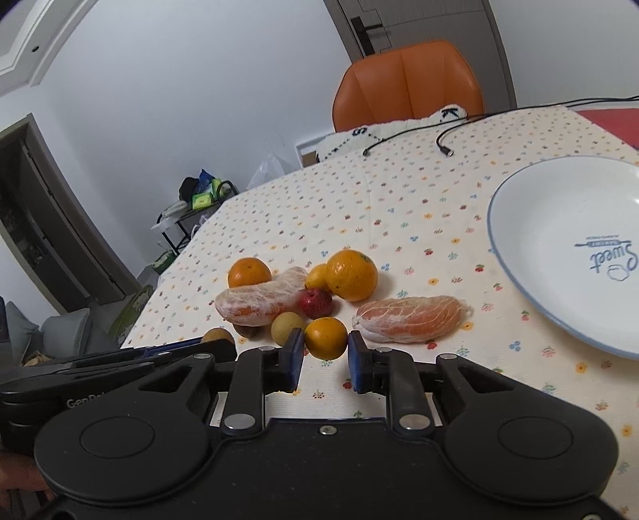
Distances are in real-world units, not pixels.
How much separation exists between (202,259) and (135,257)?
8.504 feet

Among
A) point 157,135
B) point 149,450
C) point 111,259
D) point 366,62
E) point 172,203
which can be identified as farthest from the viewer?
point 111,259

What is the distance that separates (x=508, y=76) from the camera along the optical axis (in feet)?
3.989

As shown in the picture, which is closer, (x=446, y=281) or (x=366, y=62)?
(x=446, y=281)

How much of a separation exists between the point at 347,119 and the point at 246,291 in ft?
2.603

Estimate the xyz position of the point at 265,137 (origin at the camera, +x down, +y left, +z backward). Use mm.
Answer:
(-775, 389, -1680)

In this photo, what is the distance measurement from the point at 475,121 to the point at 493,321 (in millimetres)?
419

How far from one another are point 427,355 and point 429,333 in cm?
1.4

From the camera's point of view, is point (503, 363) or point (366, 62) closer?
point (503, 363)

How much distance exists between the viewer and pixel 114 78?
1388 mm

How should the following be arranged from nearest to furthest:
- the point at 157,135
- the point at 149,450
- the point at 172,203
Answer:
the point at 149,450 < the point at 157,135 < the point at 172,203

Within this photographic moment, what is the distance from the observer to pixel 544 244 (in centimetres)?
17.9

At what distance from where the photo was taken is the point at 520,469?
0.118 ft

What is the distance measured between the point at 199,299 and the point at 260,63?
1611 mm

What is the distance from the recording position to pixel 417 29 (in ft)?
3.824

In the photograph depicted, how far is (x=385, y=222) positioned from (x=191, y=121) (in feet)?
6.089

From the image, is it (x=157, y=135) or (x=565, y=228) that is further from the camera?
(x=157, y=135)

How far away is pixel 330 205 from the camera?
0.371 meters

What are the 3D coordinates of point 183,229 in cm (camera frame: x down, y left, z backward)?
(-25.5, 106.5, -198.4)

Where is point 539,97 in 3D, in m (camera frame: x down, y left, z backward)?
(-0.817, -1.034, -1.016)

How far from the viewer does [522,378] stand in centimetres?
12.8

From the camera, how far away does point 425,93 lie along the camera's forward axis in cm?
74.2

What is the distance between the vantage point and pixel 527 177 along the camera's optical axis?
0.200 meters
